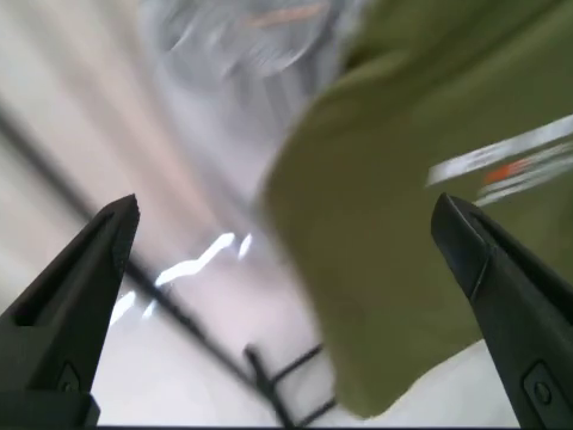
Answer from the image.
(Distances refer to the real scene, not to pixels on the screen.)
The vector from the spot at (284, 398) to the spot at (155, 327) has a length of 539 mm.
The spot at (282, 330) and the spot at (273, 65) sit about 917 mm from each other.
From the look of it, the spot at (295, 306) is 1235 mm from the camera.
